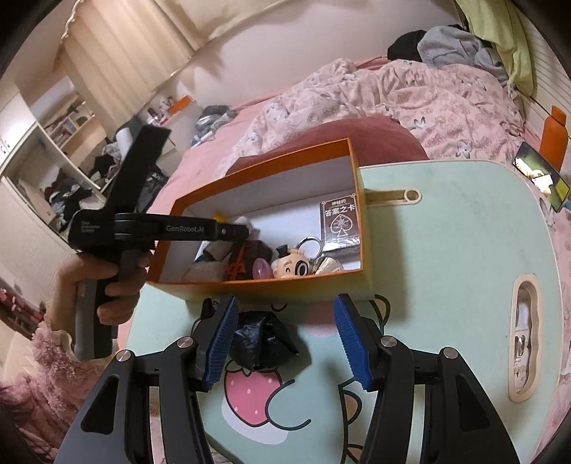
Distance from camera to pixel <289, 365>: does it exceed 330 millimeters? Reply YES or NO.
NO.
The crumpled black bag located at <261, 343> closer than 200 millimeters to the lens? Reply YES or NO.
YES.
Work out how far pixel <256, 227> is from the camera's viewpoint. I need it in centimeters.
26.9 centimeters.
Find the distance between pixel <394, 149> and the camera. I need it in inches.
9.3 inches.
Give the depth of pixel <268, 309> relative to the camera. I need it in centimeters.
20.8 centimeters.
